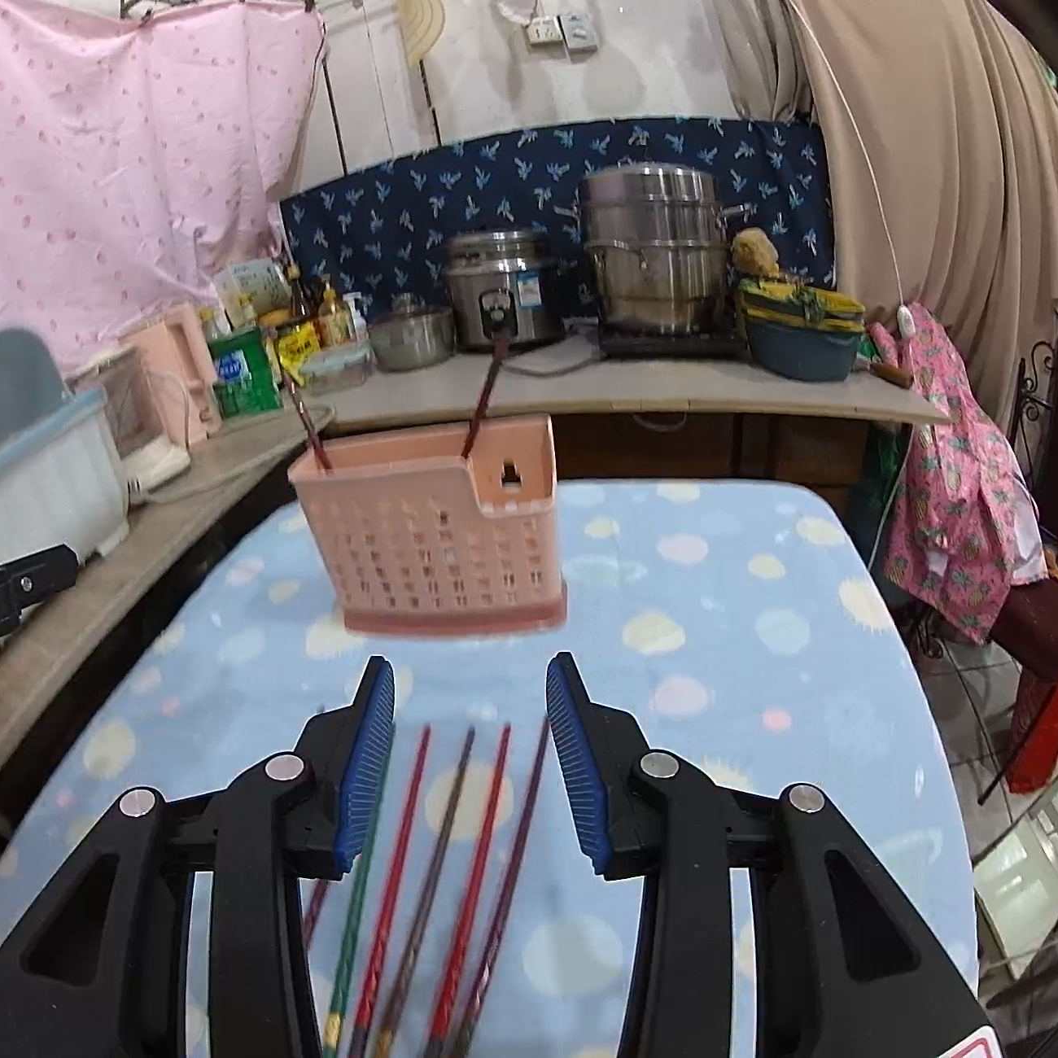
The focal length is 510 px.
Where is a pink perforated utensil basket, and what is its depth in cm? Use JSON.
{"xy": [432, 541], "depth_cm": 34.6}
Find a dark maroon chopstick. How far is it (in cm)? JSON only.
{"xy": [409, 956], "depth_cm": 19.0}
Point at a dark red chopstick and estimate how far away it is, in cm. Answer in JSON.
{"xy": [450, 978], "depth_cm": 17.8}
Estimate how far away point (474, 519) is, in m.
0.333
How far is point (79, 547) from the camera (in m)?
0.444
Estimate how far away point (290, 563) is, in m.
0.525
